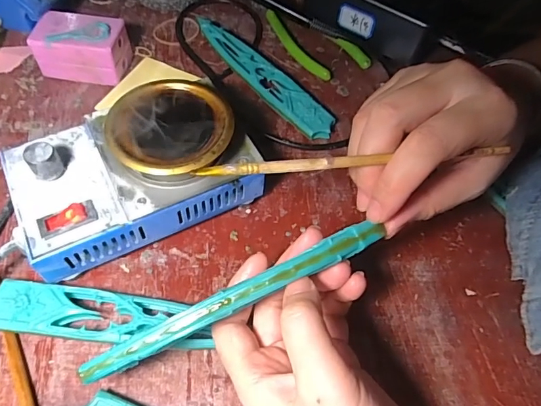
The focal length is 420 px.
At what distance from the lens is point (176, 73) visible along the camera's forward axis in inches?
14.91

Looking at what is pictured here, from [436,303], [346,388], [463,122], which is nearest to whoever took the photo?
[346,388]

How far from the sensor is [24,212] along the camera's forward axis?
25.1 centimetres

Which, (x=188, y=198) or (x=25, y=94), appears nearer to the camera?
(x=188, y=198)

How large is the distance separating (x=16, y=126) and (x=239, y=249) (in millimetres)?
211

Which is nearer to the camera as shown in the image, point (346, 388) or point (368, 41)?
point (346, 388)

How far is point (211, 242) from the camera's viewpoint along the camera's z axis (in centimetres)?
29.4

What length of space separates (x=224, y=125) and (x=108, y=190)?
8.4 centimetres

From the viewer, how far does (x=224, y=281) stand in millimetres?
279

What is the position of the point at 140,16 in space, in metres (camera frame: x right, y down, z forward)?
(-0.131, -0.188, 0.424)

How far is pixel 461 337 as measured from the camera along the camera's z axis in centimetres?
26.9

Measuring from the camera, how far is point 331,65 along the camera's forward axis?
1.325 ft

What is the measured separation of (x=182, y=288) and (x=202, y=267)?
0.019 m

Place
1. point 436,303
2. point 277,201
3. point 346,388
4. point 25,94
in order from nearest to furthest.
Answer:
1. point 346,388
2. point 436,303
3. point 277,201
4. point 25,94

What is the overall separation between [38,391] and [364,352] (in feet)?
0.630

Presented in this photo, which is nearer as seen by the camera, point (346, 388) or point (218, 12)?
point (346, 388)

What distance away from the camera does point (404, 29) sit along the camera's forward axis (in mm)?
388

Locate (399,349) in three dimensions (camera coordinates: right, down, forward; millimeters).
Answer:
(81, 92, 264)

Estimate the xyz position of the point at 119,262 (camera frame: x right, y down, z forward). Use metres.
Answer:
(-0.101, 0.040, 0.281)

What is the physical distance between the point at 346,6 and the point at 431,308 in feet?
0.939

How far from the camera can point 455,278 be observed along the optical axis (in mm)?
291

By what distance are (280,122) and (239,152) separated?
0.289ft

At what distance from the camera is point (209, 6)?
0.436m
